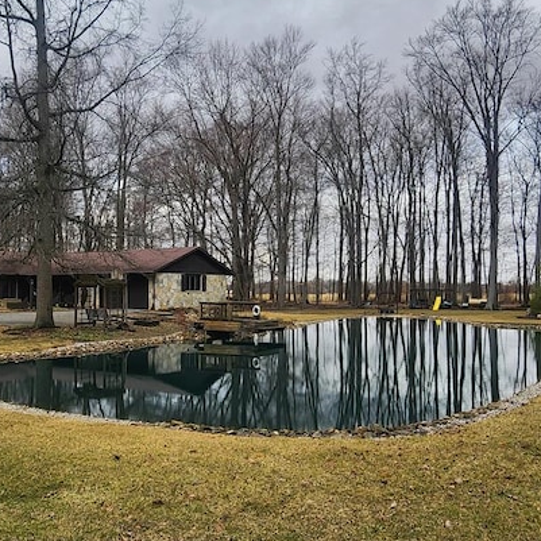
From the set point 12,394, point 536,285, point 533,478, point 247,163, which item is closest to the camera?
point 533,478

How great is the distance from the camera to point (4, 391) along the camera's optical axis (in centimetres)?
949

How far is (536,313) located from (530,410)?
20.8m

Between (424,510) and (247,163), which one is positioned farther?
(247,163)

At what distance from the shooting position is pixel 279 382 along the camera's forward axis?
1182cm

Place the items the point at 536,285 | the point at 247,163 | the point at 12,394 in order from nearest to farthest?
the point at 12,394
the point at 536,285
the point at 247,163

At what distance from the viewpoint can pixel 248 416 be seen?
28.6ft

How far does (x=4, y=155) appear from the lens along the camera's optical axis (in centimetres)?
2105

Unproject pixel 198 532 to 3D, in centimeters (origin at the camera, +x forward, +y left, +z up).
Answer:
(342, 45, -166)

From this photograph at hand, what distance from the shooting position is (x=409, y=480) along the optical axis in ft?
14.1

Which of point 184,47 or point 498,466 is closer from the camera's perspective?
point 498,466

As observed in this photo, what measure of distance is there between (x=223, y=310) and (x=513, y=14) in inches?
893

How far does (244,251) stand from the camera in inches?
1357

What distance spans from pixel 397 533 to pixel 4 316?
80.6 ft

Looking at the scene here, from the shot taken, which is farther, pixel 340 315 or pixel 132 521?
pixel 340 315

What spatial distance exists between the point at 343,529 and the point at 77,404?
665cm

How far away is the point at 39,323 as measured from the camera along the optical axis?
17710 millimetres

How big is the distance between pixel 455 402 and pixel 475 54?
27.3 m

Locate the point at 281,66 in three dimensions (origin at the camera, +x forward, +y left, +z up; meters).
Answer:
(32.74, -0.64, 12.17)

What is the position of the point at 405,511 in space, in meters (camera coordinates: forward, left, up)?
(3.72, -0.93, -1.67)

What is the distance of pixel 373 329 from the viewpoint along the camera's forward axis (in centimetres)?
2330

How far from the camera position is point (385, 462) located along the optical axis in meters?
4.83

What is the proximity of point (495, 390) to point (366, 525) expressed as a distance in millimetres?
7694
